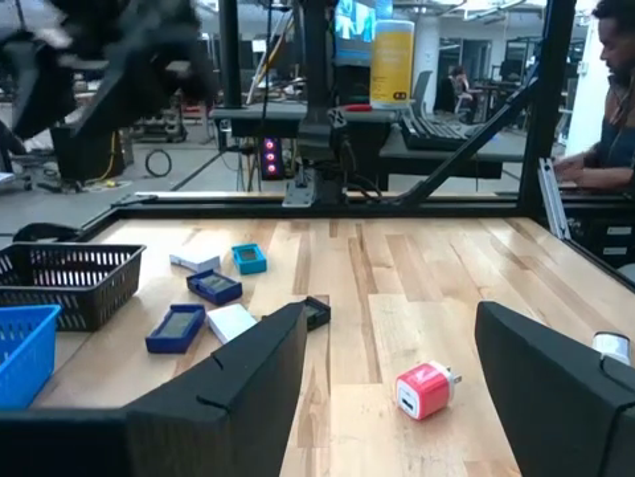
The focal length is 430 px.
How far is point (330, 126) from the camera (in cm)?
68.9
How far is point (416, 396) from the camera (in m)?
0.30
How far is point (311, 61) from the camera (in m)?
0.65
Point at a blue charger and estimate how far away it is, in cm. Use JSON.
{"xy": [169, 338], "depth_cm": 38.4}
